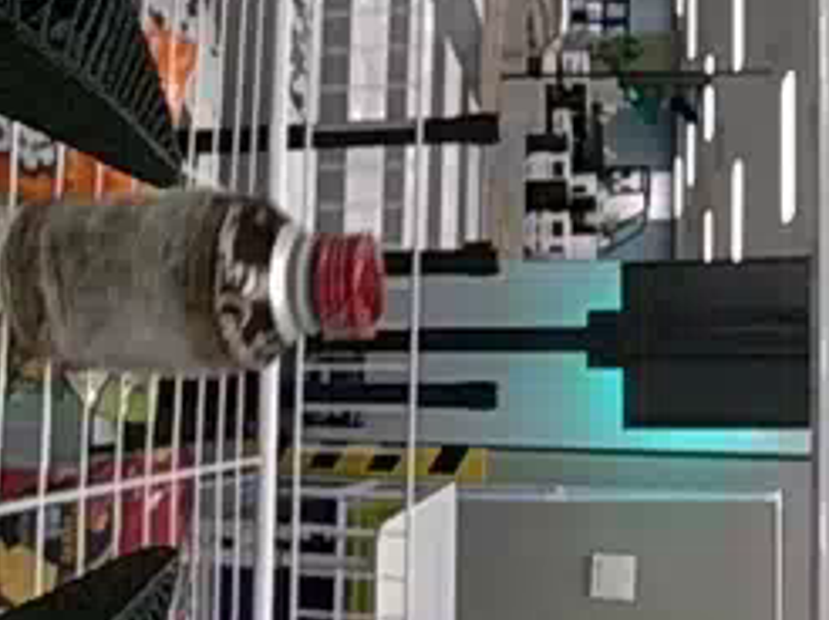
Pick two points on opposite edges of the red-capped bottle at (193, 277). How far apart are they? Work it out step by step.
Actual span: about 6.6 cm
Edges: (193, 190), (193, 372)
Apparent span = 372 - 190 = 182 px
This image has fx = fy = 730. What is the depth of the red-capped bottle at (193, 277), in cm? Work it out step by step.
Distance = focal length * actual span / apparent span = 730 * 6.6 / 182 = 26.5 cm
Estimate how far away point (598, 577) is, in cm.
204.8
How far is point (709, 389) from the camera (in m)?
1.397
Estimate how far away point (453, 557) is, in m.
1.632
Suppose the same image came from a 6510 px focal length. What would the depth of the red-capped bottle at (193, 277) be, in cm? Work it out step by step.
Distance = focal length * actual span / apparent span = 6510 * 6.6 / 182 = 236.1 cm
